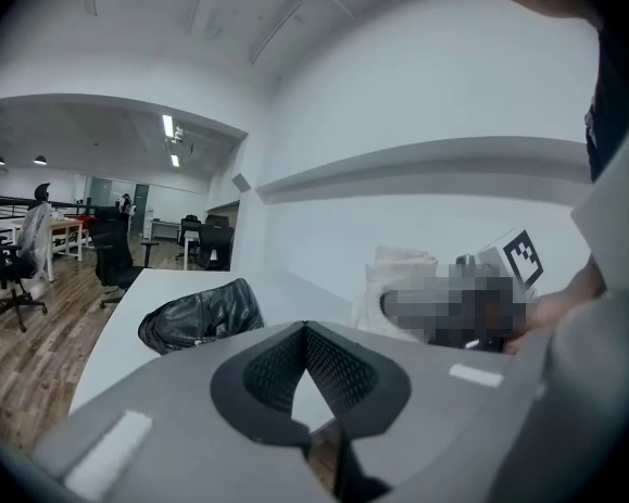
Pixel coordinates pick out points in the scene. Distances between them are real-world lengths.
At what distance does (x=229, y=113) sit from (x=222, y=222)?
1.433 metres

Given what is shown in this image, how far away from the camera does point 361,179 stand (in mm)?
885

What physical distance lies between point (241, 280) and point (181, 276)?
0.511m

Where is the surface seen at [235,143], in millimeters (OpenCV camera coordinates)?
(-1794, -2466, 3068)

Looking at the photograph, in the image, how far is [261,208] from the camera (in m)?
1.721

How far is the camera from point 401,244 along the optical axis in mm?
717

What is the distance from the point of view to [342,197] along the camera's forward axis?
978 mm

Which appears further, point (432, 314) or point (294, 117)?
point (294, 117)

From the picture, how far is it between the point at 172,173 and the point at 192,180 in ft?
2.509

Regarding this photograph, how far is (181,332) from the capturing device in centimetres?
29.6

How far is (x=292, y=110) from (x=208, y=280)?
5.167ft

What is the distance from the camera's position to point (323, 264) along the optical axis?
1070mm

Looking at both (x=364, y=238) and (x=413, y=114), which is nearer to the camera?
(x=413, y=114)

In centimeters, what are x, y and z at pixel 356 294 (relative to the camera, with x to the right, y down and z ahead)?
(23.2, 23.8, 87.2)

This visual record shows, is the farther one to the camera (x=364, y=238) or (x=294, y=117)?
(x=294, y=117)

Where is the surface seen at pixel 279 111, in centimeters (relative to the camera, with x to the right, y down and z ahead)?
(-35.6, -151.2, 139.8)

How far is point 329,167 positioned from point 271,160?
79.8cm

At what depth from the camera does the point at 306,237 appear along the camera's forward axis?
3.936 feet

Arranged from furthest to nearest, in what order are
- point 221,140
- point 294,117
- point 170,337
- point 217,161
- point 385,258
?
point 217,161 > point 221,140 > point 294,117 > point 170,337 > point 385,258

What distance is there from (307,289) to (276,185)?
3.256 feet

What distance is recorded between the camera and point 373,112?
639mm

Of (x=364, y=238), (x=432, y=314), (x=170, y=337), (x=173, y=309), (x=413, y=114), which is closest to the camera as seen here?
(x=432, y=314)

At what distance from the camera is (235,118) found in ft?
4.568
